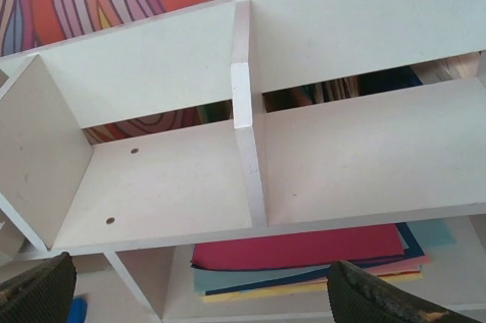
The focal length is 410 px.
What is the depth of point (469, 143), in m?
0.30
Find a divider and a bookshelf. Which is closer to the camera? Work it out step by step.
Divider: at (245, 71), depth: about 23.5 cm
Bookshelf: at (434, 151), depth: about 30.0 cm
Comparison: 23.5 < 30.0
Closer to the camera: divider
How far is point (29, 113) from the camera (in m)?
0.33
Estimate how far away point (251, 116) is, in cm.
23.2
